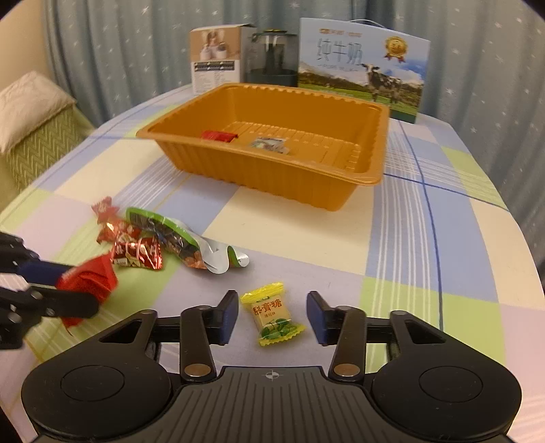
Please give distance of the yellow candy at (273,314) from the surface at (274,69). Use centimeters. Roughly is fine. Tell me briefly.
Going straight from the yellow candy at (273,314) to the surface at (274,69) covers 53cm.

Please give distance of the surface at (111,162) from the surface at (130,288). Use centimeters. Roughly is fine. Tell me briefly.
Going straight from the surface at (111,162) to the surface at (130,288) covers 26cm.

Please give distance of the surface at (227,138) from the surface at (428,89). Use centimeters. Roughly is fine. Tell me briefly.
Going straight from the surface at (227,138) to the surface at (428,89) covers 62cm.

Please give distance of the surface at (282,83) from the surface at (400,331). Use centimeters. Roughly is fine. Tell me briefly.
Going straight from the surface at (282,83) to the surface at (400,331) covers 57cm.

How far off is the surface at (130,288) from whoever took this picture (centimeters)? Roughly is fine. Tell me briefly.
The distance from the camera to the surface at (130,288) is 19cm.

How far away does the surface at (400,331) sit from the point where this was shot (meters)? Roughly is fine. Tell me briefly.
From where the picture was taken, the surface at (400,331) is about 0.07m away.

